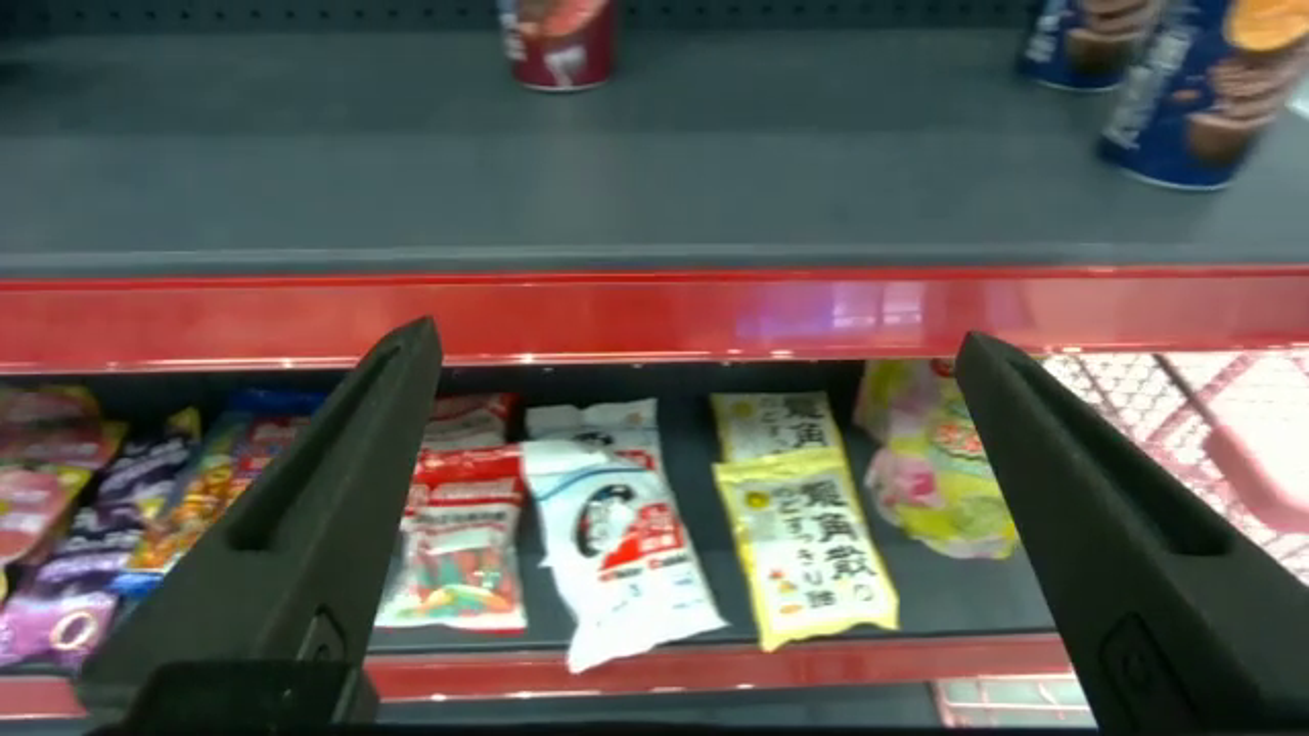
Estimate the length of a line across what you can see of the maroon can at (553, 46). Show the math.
Real span ≈ 6.4 cm
Edges: (506, 46), (612, 46)
Span in the image = 612 − 506 = 106 px
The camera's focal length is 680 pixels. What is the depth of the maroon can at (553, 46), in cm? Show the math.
Distance = focal length × real span ÷ span in the image = 680 × 6.4 ÷ 106 = 41.1 cm
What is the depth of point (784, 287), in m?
0.284
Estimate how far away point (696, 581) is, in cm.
58.4
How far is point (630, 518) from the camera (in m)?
0.593
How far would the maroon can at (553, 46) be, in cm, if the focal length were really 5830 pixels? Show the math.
Distance = focal length × real span ÷ span in the image = 5830 × 6.4 ÷ 106 = 352.0 cm
